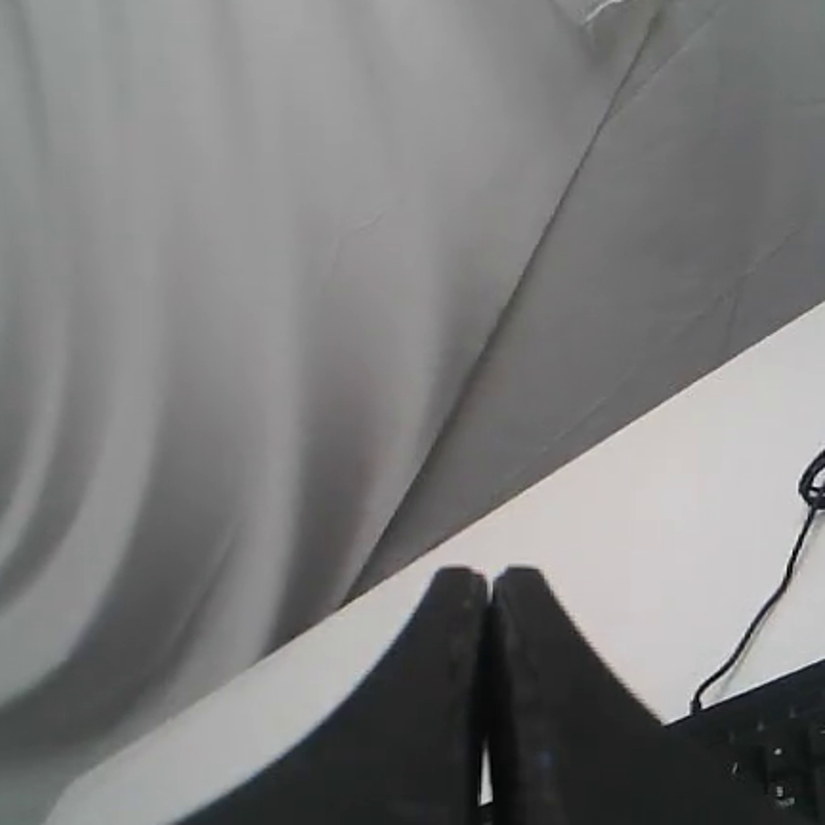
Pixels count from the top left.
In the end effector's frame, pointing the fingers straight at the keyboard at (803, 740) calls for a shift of 11.3 cm right and 14.3 cm down.
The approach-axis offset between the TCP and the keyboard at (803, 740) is 16.6 cm.
